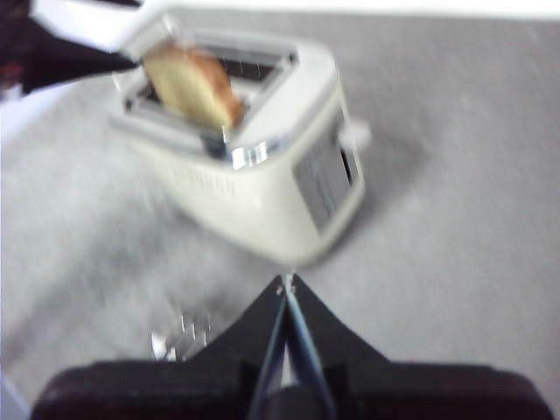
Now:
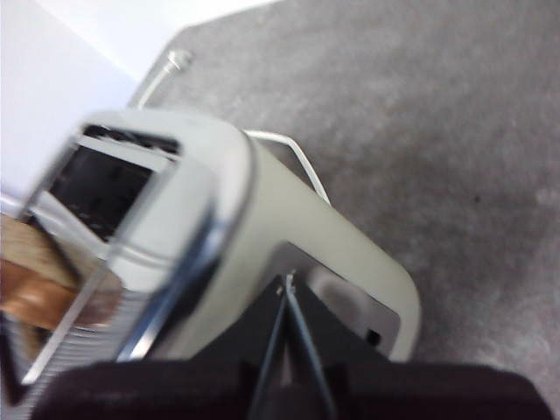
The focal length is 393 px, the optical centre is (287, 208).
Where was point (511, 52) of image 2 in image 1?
[421, 80]
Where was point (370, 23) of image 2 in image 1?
[341, 45]
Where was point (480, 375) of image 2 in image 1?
on the gripper
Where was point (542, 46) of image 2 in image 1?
[436, 80]
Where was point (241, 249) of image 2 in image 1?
[331, 98]
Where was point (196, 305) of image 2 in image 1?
[316, 111]
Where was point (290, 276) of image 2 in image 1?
on the gripper
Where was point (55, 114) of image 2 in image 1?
hidden
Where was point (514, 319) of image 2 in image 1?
[406, 194]
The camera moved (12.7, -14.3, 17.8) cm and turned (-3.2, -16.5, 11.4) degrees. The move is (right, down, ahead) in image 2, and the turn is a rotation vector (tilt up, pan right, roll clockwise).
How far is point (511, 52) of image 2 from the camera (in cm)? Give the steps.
Match in image 1: (421, 80)
Lens distortion: small
Without the rotation = (421, 80) rotated by (3.2, 16.5, -11.4) degrees = (532, -7)
Shift in y = -7 - 52 = -59 px
Pixels from centre = -7 - 208 = -215 px
Depth = (focal length * move down - pixels from centre * move ahead) / shift = (393 * (-14.3) - (-215) * 17.8) / (-59) = (-5619.9 - (-3827)) / (-59) = -1792.9 / (-59) = 30.4 cm
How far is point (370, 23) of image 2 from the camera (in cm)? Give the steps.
Match in image 1: (341, 45)
Lens distortion: small
Without the rotation = (341, 45) rotated by (3.2, 16.5, -11.4) degrees = (426, -15)
Shift in x = 426 - 370 = 56 px
Pixels from centre = 426 - 287 = 139 px
Depth = (focal length * move right - pixels from centre * move ahead) / shift = (393 * 12.7 - 139 * 17.8) / 56 = (4991.1 - 2474.2) / 56 = 2516.9 / 56 = 44.9 cm
